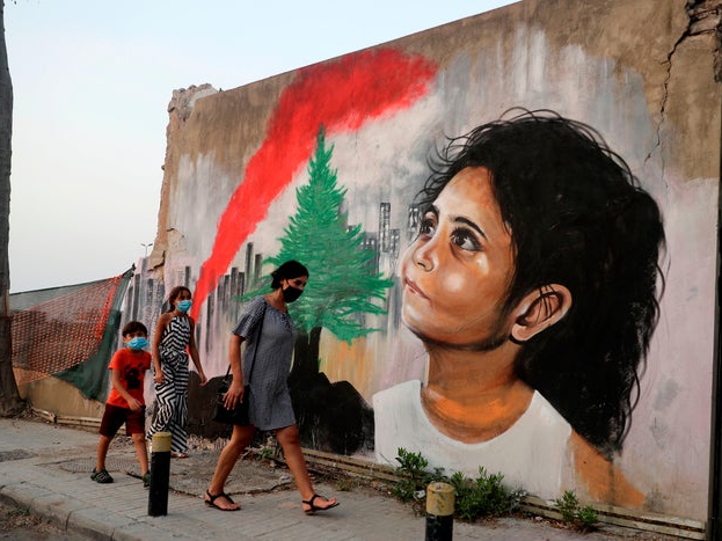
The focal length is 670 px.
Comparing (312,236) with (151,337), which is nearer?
(312,236)

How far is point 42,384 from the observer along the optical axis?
10610 millimetres

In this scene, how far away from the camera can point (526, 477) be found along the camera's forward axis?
5.34 meters

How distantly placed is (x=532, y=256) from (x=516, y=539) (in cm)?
218

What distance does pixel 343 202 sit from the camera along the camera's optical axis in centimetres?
696

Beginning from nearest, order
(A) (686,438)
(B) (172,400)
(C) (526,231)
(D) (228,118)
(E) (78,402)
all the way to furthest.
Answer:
(A) (686,438) → (C) (526,231) → (B) (172,400) → (D) (228,118) → (E) (78,402)

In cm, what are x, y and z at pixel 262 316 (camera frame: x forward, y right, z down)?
(527, -78, 37)

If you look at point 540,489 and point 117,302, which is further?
point 117,302

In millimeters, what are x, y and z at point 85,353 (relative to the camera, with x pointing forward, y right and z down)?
(10013, -4174, 1262)

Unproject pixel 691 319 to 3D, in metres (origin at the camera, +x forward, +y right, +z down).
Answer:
(4.76, 2.33, 0.34)

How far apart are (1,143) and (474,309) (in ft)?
29.5

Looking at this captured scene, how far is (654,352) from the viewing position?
192 inches

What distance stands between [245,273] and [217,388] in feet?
4.57

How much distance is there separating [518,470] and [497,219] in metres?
2.08

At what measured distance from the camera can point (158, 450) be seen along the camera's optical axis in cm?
495

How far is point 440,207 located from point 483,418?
191 cm

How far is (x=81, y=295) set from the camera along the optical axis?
10.3 metres

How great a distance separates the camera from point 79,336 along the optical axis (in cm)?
1020

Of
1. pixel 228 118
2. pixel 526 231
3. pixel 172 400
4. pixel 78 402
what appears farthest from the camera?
pixel 78 402

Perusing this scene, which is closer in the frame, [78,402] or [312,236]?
[312,236]

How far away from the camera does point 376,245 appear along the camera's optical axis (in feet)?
21.7

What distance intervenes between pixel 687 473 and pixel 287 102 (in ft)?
17.7

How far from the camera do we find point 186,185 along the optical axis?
8.80 meters
